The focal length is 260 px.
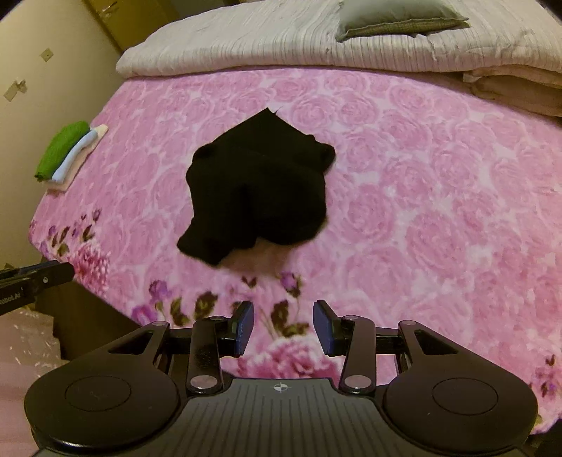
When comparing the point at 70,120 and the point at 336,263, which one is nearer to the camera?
the point at 336,263

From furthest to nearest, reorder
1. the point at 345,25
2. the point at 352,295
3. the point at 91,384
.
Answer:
the point at 345,25 > the point at 352,295 > the point at 91,384

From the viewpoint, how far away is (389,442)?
37 millimetres

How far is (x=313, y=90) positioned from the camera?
0.653m

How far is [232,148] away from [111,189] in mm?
543

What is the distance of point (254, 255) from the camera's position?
490mm

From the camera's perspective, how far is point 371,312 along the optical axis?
40.1 cm

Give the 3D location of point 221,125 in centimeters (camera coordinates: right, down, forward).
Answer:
(-16.6, -33.4, 67.7)

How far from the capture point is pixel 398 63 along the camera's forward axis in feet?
1.874

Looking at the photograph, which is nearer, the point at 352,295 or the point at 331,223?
the point at 352,295

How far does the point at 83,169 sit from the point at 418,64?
120.8 centimetres

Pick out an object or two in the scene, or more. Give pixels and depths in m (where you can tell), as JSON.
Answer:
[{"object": "rolled grey quilt", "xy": [281, 38], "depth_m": 0.654}, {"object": "black garment", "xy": [256, 190], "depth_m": 0.389}, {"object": "pink floral blanket", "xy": [421, 196], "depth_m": 0.464}, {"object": "grey pillow", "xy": [400, 17]}]

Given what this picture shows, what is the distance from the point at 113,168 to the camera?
2.402ft

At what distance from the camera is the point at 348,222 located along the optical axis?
18.80 inches

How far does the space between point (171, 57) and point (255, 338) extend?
1078 mm

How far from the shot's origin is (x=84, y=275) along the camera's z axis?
57.8 cm

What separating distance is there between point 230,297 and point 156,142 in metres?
0.575

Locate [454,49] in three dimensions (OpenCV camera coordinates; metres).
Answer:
(0.467, -0.521, 0.438)
